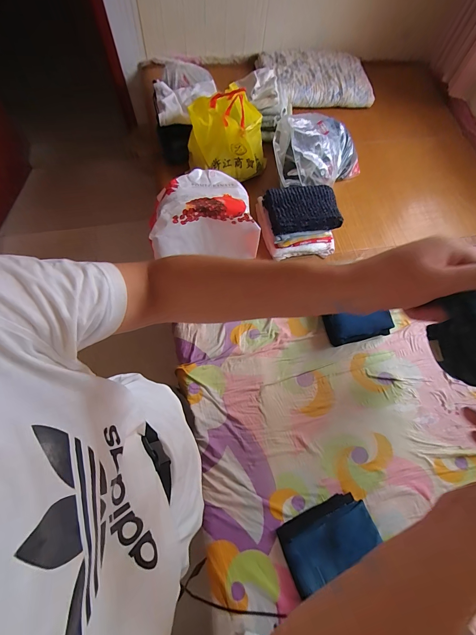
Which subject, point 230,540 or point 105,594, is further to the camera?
point 230,540

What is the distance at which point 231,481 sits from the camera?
84.6cm

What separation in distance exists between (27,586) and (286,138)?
128.4cm

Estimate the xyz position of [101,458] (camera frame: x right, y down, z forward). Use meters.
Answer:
(-0.148, 0.153, 0.302)

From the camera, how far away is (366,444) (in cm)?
92.9

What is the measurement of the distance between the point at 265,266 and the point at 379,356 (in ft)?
3.111

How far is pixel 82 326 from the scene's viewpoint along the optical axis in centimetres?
26.8

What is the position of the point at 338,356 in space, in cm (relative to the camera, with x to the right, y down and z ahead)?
(37.7, 14.7, 104.1)

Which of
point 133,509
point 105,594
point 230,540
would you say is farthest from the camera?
point 230,540

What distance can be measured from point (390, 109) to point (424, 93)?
0.691ft

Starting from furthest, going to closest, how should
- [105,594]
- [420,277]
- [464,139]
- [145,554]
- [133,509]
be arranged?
[464,139] → [133,509] → [145,554] → [105,594] → [420,277]

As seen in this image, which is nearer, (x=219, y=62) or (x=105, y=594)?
(x=105, y=594)

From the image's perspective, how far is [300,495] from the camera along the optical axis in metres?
0.853

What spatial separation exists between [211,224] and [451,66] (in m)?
1.676

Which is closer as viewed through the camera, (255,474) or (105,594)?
(105,594)

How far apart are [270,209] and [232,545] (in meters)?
1.144

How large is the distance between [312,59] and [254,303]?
6.170ft

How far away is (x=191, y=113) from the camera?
114.9cm

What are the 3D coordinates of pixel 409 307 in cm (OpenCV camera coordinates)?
(14.5, -0.8, 23.6)

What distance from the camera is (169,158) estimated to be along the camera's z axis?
4.638ft

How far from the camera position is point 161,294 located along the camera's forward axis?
1.080ft

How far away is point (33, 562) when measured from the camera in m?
0.192

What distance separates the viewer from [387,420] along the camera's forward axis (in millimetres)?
958
